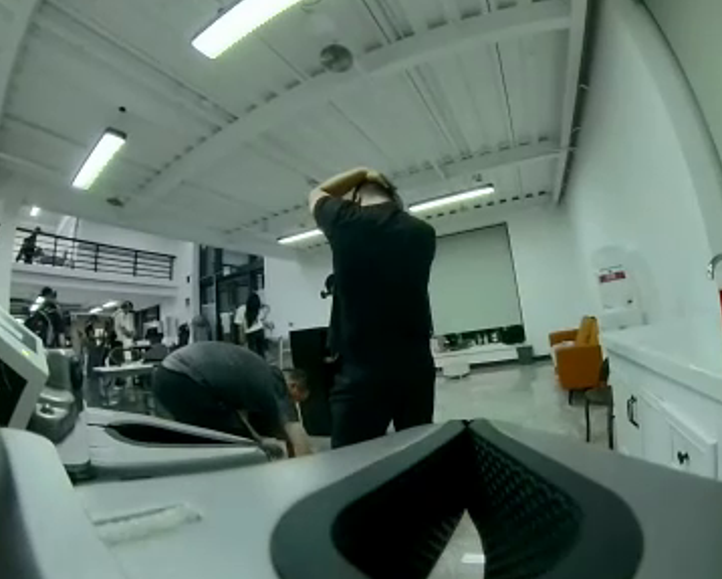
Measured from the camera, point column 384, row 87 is 2209 mm away.
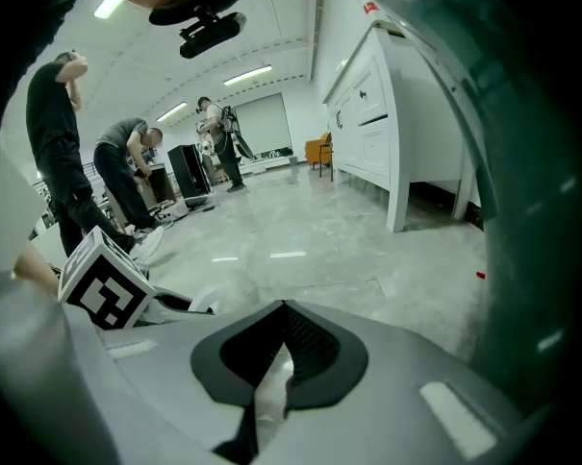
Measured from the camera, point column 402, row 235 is 479 mm away.
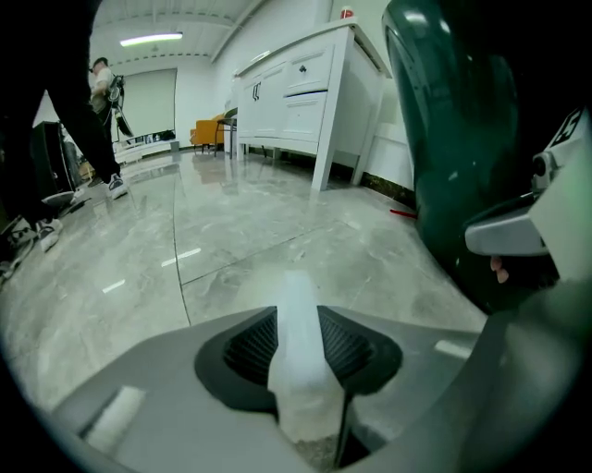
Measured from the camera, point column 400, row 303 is 191 mm away.
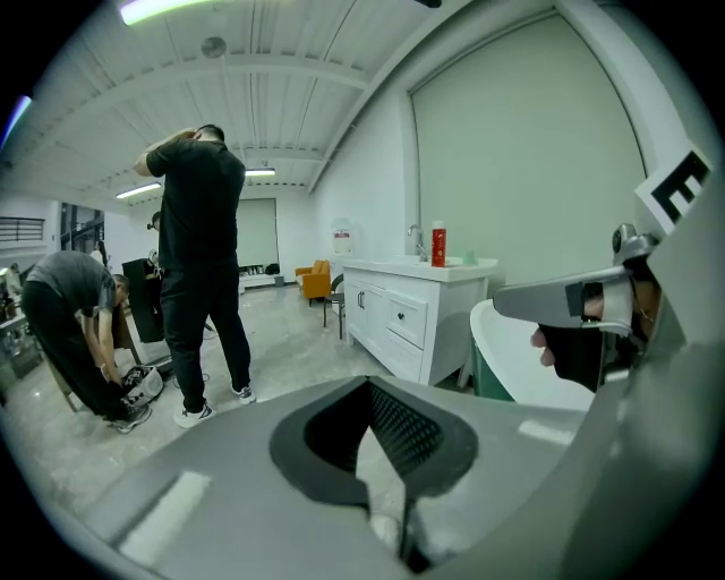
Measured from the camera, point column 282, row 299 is 3123 mm away.
